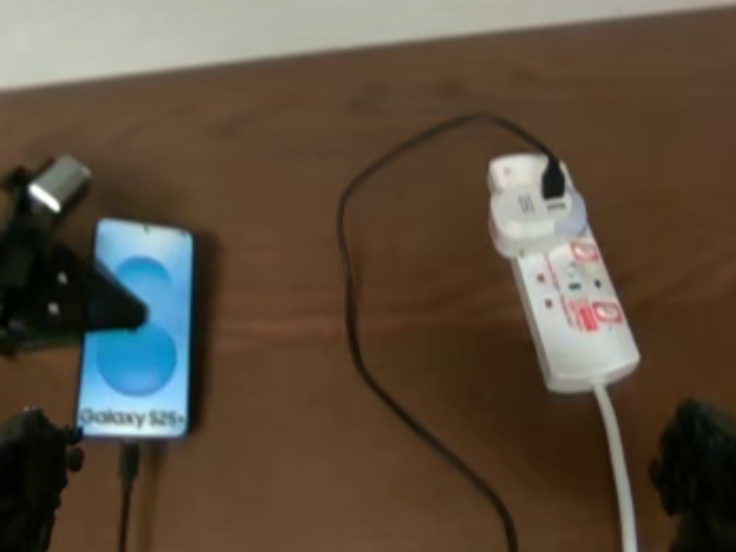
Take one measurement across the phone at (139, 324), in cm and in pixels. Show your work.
Physical size ≈ 15.5 cm
Edges: (131, 439), (146, 226)
Apparent size = √((146 − 131)² + (439 − 226)²) = 214 px
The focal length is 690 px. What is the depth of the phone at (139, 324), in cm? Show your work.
Depth = focal length × physical size ÷ apparent size = 690 × 15.5 ÷ 214 = 50.0 cm
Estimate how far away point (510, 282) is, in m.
0.532
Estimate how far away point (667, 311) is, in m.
0.499
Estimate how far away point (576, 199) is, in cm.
51.1
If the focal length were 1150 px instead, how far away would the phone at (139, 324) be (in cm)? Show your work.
Depth = focal length × physical size ÷ apparent size = 1150 × 15.5 ÷ 214 = 83.3 cm
